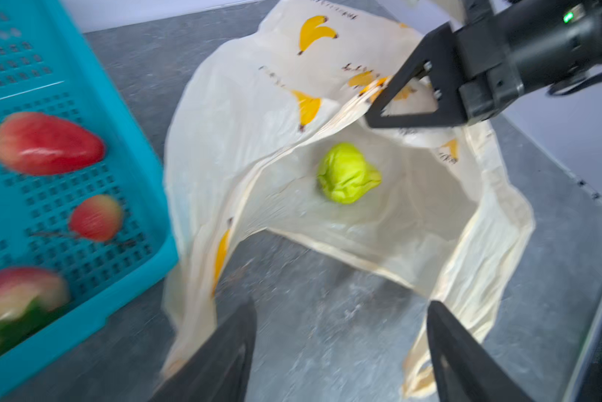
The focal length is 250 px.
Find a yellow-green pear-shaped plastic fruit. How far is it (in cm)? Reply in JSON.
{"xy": [348, 176], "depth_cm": 28.5}
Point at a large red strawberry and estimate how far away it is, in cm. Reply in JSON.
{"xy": [37, 144], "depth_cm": 23.4}
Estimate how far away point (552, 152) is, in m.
0.505
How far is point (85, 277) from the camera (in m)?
0.230
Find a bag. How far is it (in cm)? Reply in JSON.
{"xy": [277, 98], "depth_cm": 21.2}
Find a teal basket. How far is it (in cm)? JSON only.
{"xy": [37, 68], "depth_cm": 29.5}
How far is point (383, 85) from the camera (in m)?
0.210
